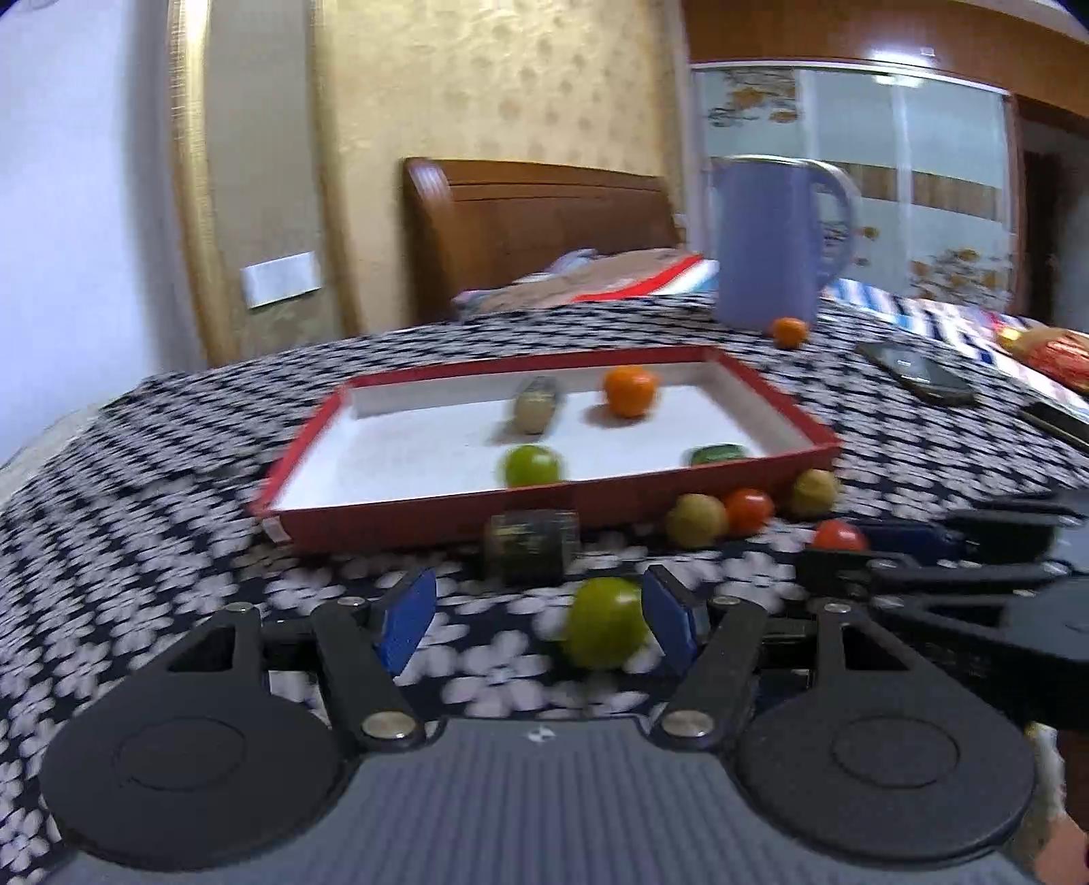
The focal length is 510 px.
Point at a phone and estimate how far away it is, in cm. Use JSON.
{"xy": [928, 379], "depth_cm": 39.8}
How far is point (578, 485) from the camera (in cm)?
23.9
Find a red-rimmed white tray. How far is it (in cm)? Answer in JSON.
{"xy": [399, 459], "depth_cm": 34.5}
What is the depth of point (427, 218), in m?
1.227
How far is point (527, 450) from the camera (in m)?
0.276
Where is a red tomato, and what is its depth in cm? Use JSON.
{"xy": [834, 533], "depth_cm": 18.1}
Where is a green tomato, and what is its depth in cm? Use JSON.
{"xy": [531, 465], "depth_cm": 27.0}
